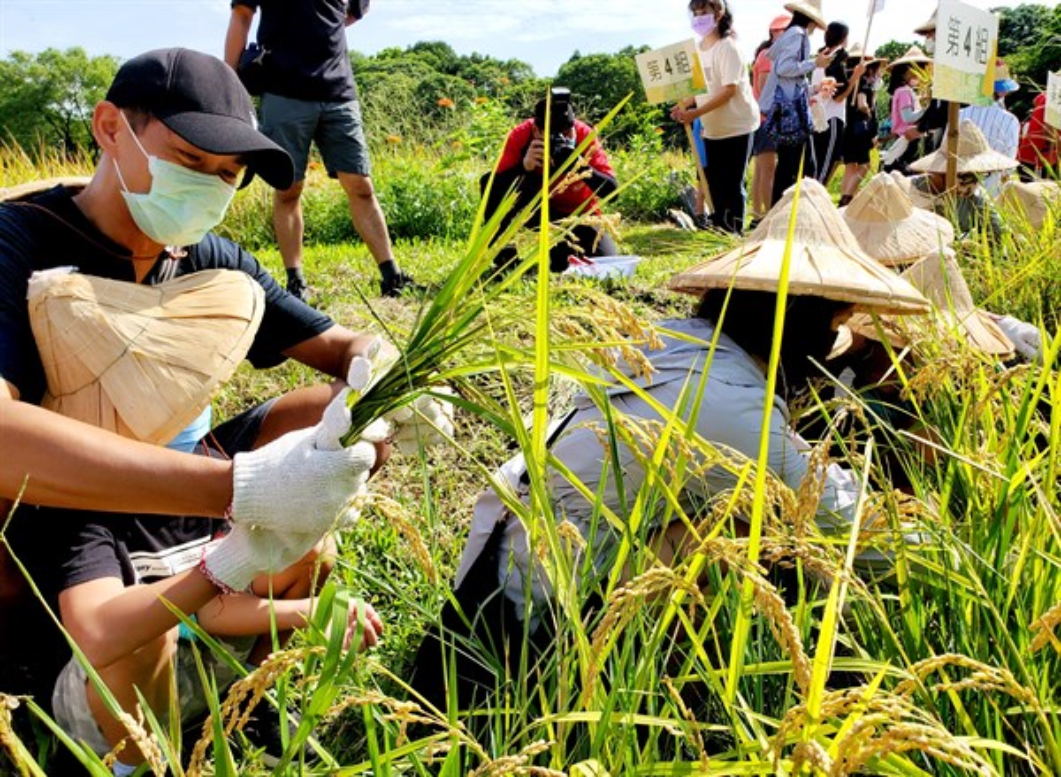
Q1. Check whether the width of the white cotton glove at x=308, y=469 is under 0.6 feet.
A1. yes

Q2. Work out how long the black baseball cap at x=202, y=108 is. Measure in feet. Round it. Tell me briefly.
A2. Probably 1 foot.

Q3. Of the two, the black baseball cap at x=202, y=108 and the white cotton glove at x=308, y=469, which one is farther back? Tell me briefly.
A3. That would be the black baseball cap.

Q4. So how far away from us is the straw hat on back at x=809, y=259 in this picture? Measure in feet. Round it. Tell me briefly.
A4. Looks like 7 feet.

